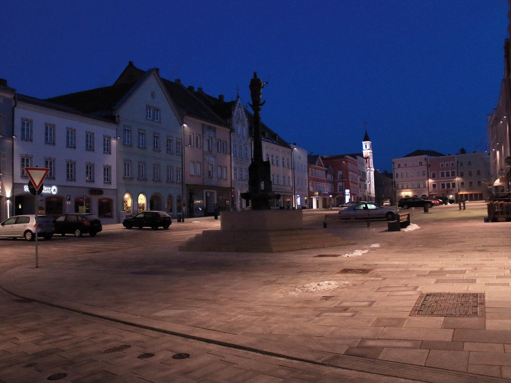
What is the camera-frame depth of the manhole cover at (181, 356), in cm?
535.9
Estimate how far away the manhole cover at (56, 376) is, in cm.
482.4
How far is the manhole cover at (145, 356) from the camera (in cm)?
543.0
